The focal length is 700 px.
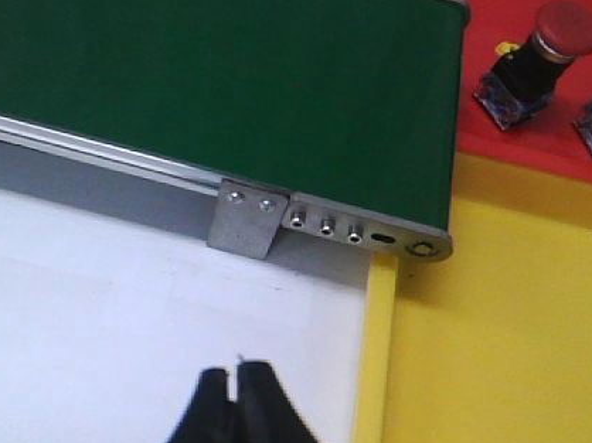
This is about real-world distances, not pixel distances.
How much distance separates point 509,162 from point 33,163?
0.882 ft

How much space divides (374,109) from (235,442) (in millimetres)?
289

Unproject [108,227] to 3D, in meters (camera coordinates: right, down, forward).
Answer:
(-0.102, 0.003, 0.372)

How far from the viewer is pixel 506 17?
1.700 ft

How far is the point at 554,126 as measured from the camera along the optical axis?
0.47m

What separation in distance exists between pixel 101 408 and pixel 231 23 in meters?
0.21

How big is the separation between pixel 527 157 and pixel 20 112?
278mm

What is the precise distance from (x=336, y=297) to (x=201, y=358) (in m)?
0.08

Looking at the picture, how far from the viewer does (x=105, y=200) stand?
1.247 feet

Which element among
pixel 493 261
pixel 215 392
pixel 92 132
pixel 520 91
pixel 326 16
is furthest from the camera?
pixel 520 91

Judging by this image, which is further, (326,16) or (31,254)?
(326,16)

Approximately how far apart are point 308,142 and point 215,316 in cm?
10.2

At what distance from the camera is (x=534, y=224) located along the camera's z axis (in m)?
0.43

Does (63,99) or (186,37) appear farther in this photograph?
(186,37)

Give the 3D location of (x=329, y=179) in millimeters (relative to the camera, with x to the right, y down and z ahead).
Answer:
(16, -20, 334)

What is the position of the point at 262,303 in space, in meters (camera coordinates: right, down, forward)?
(-0.018, 0.044, 0.371)

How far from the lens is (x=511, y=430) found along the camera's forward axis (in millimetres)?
367

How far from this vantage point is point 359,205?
330mm

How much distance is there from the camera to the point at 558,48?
1.323 feet

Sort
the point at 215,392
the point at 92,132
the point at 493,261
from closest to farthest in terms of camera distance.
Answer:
the point at 215,392
the point at 92,132
the point at 493,261

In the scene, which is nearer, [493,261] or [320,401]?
[320,401]

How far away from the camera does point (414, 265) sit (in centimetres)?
40.1

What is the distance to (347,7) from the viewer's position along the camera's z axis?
389mm
